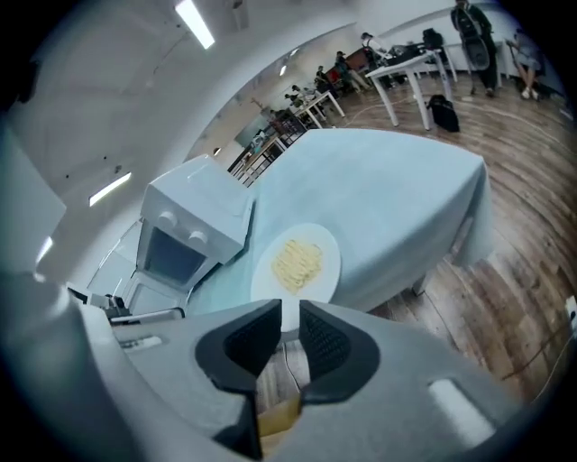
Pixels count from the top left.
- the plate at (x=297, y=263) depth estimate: 6.9 inches
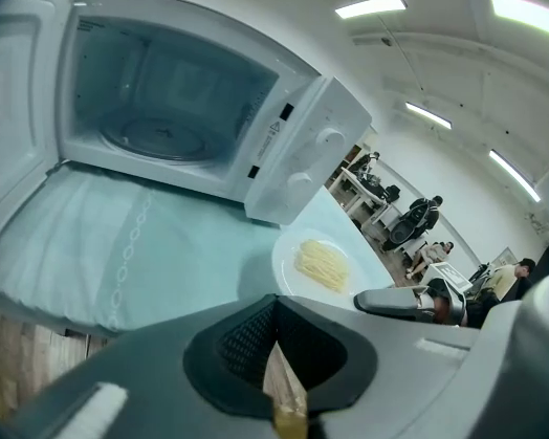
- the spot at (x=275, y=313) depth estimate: 3.9 inches
